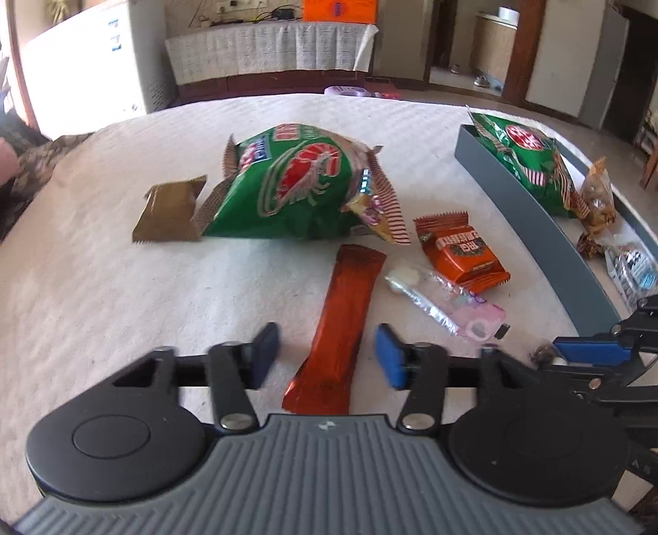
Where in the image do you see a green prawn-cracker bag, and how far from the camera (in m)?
(296, 185), 0.177 m

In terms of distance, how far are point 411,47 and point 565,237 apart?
7.160ft

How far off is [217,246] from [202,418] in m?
0.13

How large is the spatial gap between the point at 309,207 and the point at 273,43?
1703mm

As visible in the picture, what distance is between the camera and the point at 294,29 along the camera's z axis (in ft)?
4.37

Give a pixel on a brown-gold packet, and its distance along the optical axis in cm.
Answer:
[171,212], 21.1 cm

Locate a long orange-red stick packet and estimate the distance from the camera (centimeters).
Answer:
[337,329], 16.4 centimeters

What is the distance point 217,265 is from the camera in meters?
0.21

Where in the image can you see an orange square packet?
[461,251]

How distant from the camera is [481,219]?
0.819 ft

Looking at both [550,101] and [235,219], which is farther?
[550,101]

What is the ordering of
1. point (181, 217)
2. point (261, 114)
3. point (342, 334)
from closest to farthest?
point (342, 334) → point (181, 217) → point (261, 114)

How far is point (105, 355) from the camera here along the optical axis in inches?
5.99

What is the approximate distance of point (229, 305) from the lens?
18.4 centimetres

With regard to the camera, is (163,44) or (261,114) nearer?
(261,114)

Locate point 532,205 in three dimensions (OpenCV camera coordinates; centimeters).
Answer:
(16.8, -4.2, 20.8)

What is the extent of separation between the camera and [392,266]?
0.21 meters

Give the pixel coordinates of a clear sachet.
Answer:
(444,301)

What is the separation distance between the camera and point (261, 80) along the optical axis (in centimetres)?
156.7

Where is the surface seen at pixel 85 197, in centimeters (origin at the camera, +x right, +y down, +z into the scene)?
(-28.1, -6.9, 26.8)

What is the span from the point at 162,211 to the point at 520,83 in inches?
111.22

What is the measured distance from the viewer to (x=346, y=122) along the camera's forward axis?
14.74 inches
